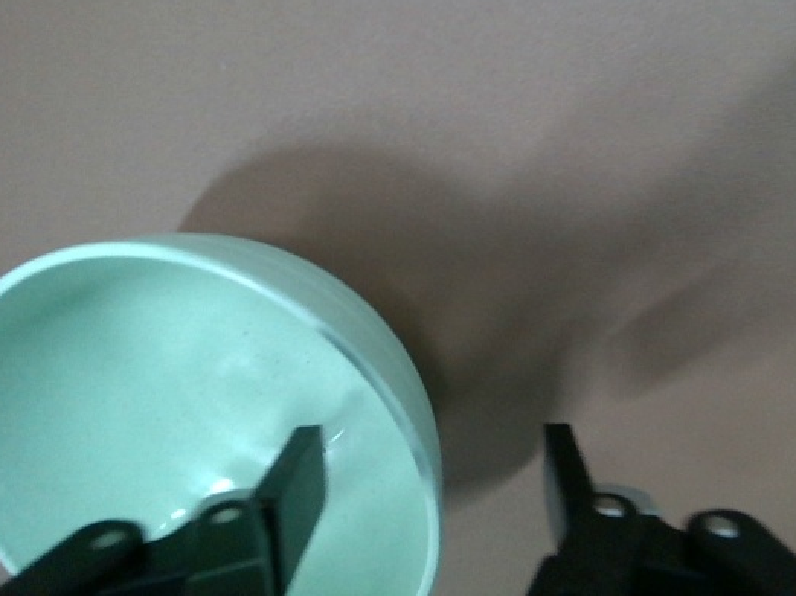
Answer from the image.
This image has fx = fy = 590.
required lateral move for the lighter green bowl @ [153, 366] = left
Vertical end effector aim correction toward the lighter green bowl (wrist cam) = up
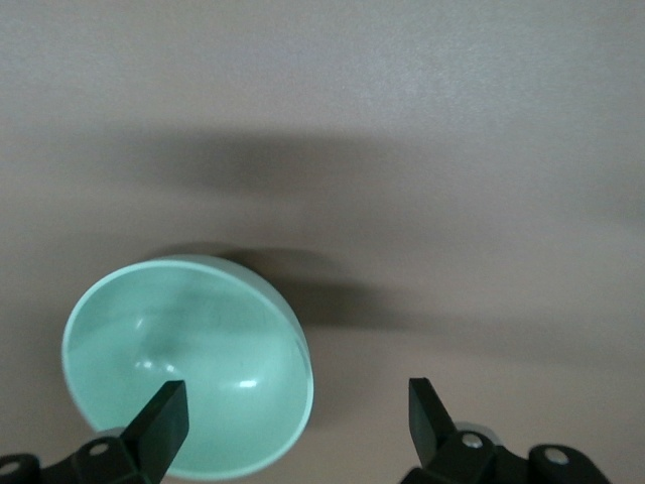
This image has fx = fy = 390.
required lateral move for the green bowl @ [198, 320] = left
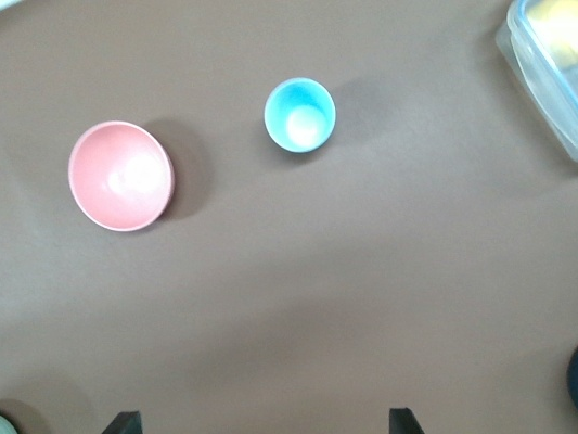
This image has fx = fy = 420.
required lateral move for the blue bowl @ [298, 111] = right
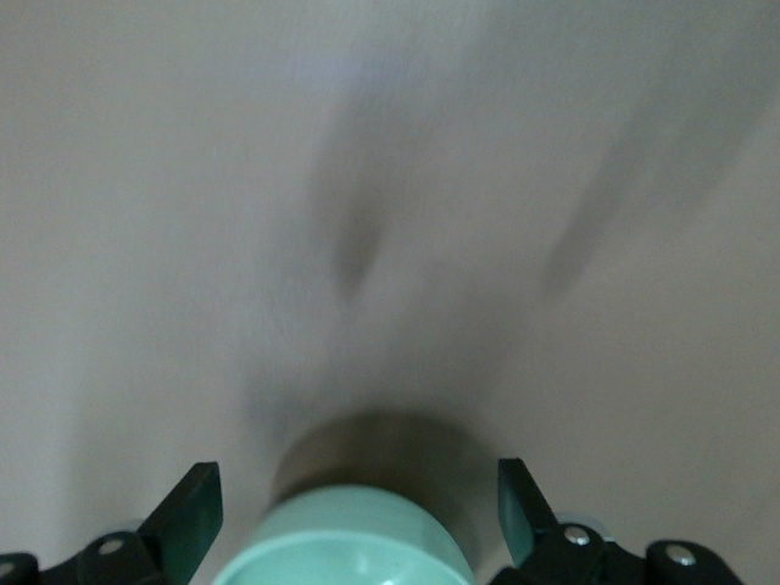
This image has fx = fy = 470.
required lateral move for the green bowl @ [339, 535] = left
